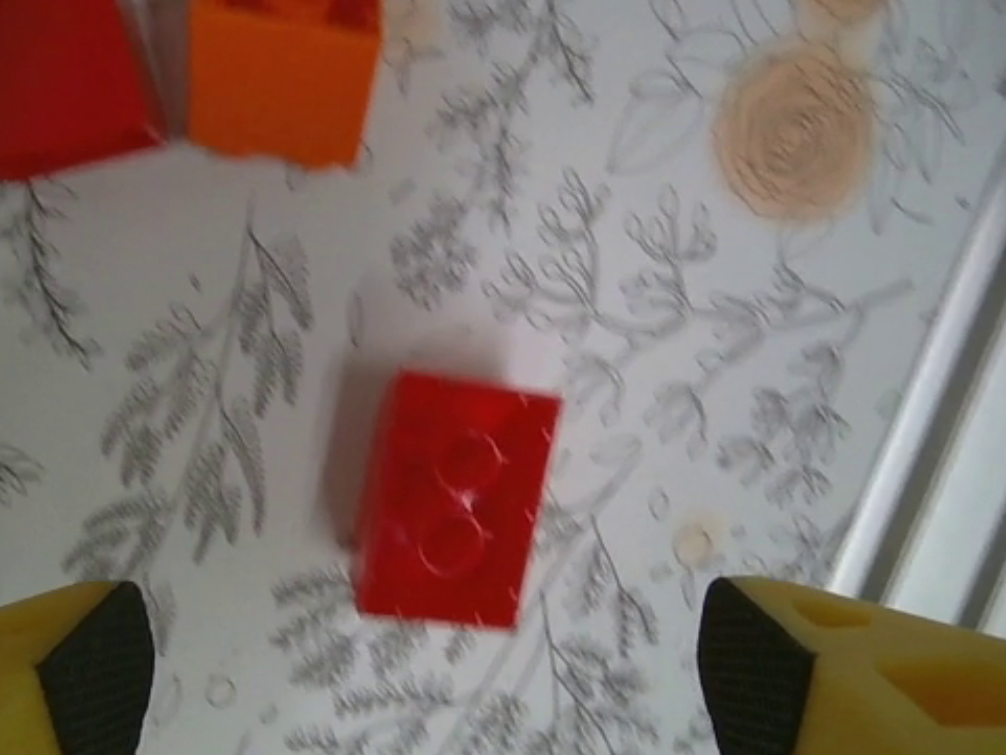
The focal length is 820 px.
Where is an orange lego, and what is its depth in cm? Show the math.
Position in the image: (287, 5)
Edges: (190, 30), (375, 65)
Apparent span = √((375 - 190)² + (65 - 30)²) = 188 px
True span ≈ 3.1 cm
Depth = focal length · true span / apparent span = 820 · 3.1 / 188 = 13.5 cm
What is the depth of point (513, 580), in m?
0.157
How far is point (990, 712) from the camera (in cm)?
6.7
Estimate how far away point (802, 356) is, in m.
0.188
